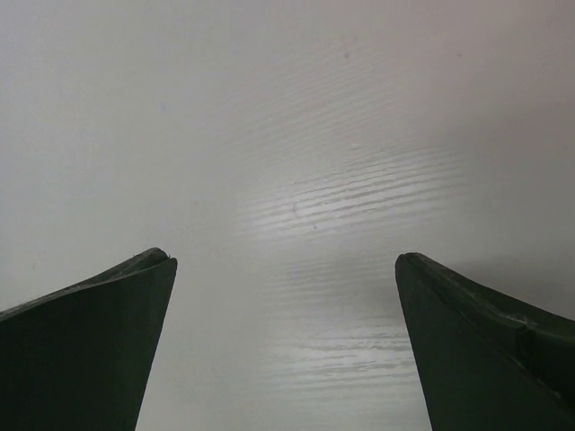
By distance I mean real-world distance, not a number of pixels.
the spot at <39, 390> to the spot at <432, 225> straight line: 182 millimetres
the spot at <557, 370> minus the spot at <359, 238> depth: -157 millimetres
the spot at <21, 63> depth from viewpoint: 354 millimetres
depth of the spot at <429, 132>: 205 millimetres
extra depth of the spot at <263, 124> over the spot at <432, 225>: 44 millimetres
